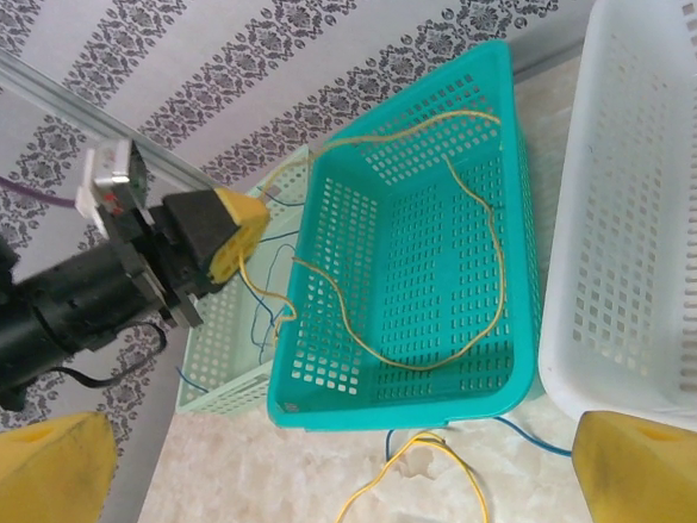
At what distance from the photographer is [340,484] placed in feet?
1.562

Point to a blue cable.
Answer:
(530, 434)

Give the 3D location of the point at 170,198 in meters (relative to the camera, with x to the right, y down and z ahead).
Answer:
(-0.116, -0.041, 0.303)

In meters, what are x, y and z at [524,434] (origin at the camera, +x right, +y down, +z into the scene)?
(0.138, 0.135, 0.368)

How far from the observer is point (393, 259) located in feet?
1.835

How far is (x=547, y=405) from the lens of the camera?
366 millimetres

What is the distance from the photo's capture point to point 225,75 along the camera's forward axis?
69.0 cm

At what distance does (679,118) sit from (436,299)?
0.851ft

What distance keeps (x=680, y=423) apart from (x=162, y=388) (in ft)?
2.658

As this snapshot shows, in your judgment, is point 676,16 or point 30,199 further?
point 30,199

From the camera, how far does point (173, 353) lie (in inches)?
34.18

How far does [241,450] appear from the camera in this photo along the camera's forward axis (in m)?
0.613

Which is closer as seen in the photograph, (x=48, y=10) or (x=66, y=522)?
(x=66, y=522)

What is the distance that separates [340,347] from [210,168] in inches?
22.44

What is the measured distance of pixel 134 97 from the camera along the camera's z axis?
0.772 meters

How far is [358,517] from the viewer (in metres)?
0.444

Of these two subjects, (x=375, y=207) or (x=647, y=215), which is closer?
(x=647, y=215)

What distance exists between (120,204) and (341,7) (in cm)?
40.3
